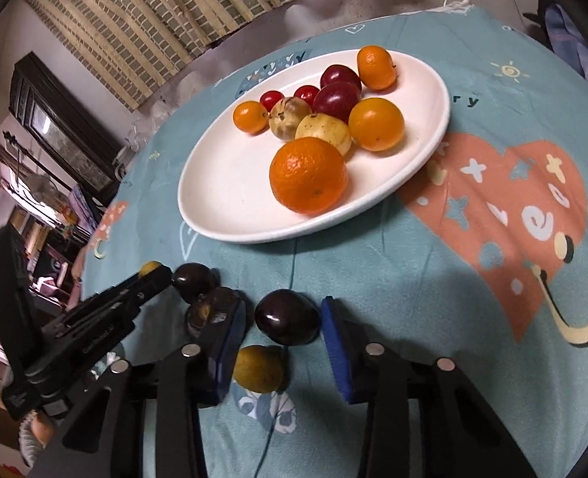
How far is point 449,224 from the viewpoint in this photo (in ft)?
0.37

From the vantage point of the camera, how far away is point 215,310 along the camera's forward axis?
0.14 meters

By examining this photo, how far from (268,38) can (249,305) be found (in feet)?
3.41

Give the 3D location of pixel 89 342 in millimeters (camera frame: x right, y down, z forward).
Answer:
(-107, 54, 85)

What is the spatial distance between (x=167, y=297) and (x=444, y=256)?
0.22m

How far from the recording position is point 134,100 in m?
0.93

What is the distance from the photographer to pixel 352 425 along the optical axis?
0.287 feet

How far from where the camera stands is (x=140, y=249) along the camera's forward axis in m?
0.27

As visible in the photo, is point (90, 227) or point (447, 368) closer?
point (447, 368)

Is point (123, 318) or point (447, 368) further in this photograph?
point (123, 318)

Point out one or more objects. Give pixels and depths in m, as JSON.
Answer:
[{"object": "dark plum", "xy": [286, 317], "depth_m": 0.110}]

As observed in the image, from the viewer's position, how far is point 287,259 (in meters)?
0.15

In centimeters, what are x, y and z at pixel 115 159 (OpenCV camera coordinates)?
(-76.6, -35.1, 80.4)

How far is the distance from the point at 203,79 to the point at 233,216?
1094 mm

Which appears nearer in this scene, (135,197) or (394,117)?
(394,117)

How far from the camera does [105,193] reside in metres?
1.39

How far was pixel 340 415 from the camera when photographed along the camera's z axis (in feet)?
0.30

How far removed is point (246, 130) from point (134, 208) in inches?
9.87
